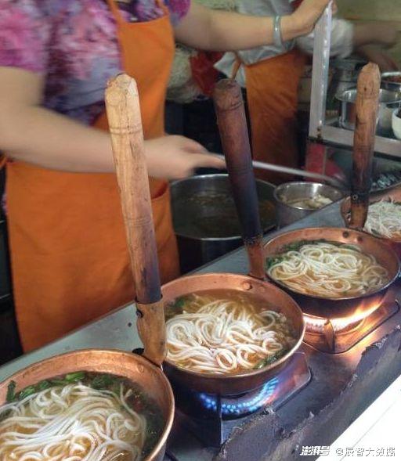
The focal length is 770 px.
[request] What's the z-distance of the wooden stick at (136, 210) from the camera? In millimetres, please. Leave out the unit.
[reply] 806
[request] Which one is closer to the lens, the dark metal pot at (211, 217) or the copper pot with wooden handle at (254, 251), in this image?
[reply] copper pot with wooden handle
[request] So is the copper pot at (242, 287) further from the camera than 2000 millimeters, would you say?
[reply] no
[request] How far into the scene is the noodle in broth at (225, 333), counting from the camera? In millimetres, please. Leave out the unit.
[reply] 1012
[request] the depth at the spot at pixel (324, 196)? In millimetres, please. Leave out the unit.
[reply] 1797
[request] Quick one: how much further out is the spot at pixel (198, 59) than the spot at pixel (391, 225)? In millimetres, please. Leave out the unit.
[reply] 1441
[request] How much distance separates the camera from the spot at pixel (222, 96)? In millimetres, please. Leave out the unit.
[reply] 930
